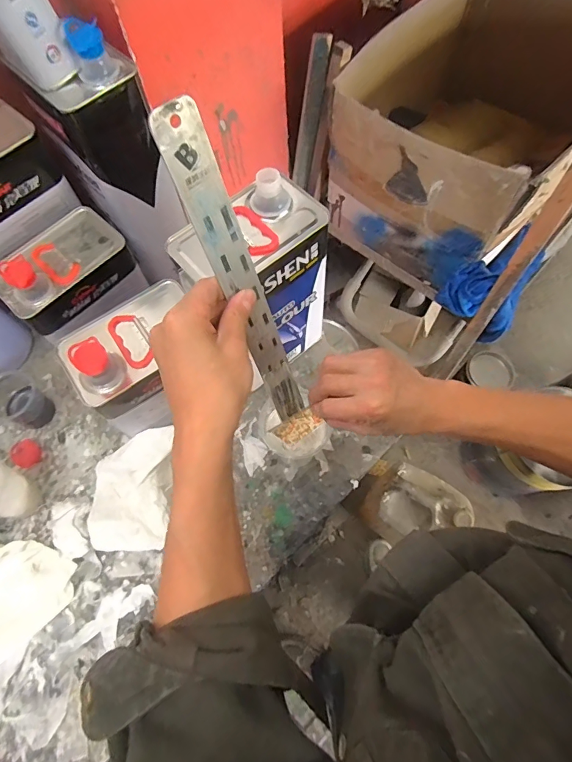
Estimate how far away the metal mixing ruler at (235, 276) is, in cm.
35.3
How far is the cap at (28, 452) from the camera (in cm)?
63.7
